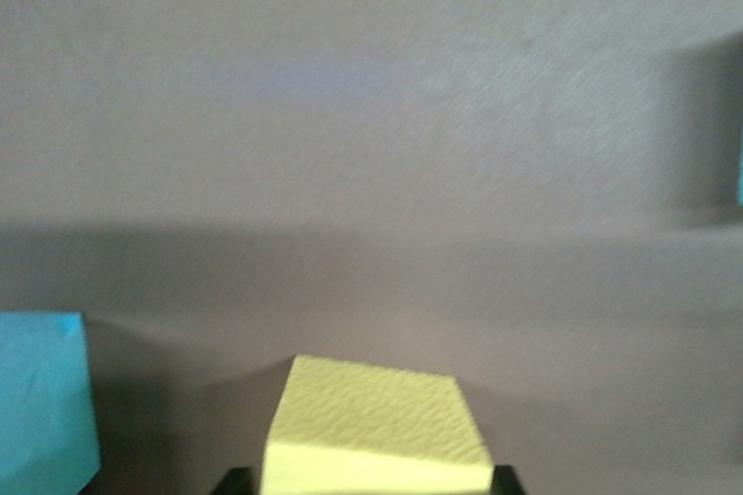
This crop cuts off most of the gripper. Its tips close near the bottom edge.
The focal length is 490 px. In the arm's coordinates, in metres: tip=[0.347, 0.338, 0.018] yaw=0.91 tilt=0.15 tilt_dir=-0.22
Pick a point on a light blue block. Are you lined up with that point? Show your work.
Light blue block: pixel (48, 437)
Spot straight below the gripper: (372, 479)
Offset right in the image ≈ -0.099 m
Offset up in the image ≈ 0.023 m
Image right, in the arm's axes = (cos(yaw), sin(yaw)) = (cos(0.91), sin(0.91)) = (0.614, 0.790)
Image up, in the arm's axes = (-sin(yaw), cos(yaw)) = (-0.790, 0.614)
Move = offset right * image right + offset up * image up = -0.099 * (0.614, 0.790) + 0.023 * (-0.790, 0.614) = (-0.079, -0.064) m
New position = tip + move = (0.347, 0.338) + (-0.079, -0.064) = (0.268, 0.274) m
Distance to move = sqrt((-0.079)^2 + (-0.064)^2) = 0.102 m
Lined up (within 0.02 m)? 0.102 >= 0.02, so no
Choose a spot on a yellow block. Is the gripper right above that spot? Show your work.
Yellow block: pixel (378, 470)
Spot straight below the gripper: (372, 479)
Offset right in the image ≈ 0.002 m
Offset up in the image ≈ 0.027 m
Image right, in the arm's axes = (cos(yaw), sin(yaw)) = (cos(0.91), sin(0.91)) = (0.614, 0.790)
Image up, in the arm's axes = (-sin(yaw), cos(yaw)) = (-0.790, 0.614)
Move = offset right * image right + offset up * image up = 0.002 * (0.614, 0.790) + 0.027 * (-0.790, 0.614) = (-0.020, 0.018) m
New position = tip + move = (0.347, 0.338) + (-0.020, 0.018) = (0.327, 0.356) m
Distance to move = sqrt((-0.020)^2 + 0.018^2) = 0.027 m
Lined up (within 0.02 m)? 0.027 >= 0.02, so no
